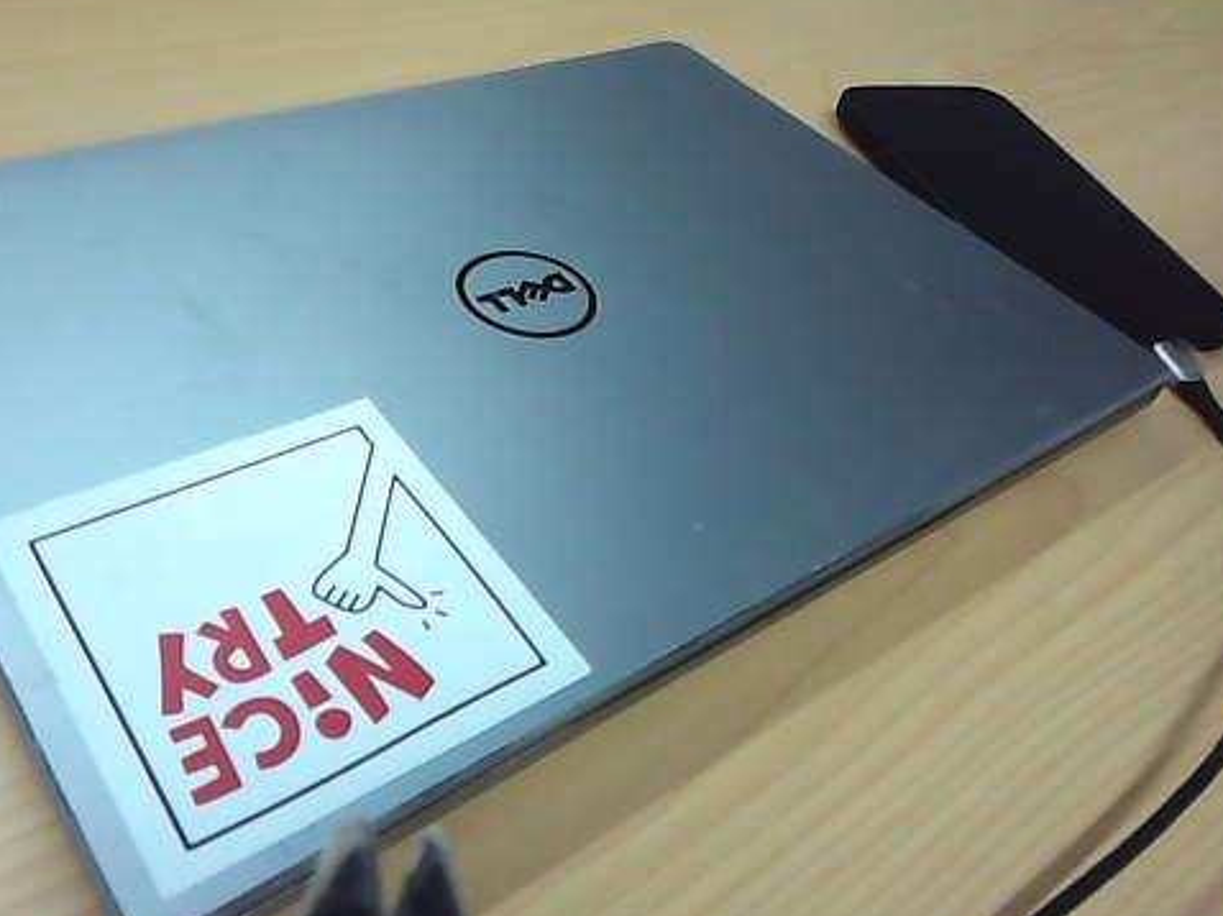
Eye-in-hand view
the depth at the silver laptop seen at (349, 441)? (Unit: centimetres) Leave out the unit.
27.1
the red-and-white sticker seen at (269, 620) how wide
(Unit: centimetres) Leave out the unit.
8.8
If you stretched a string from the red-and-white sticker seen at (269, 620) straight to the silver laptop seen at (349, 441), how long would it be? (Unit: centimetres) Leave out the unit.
5.5
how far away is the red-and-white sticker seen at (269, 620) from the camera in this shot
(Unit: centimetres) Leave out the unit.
23.0
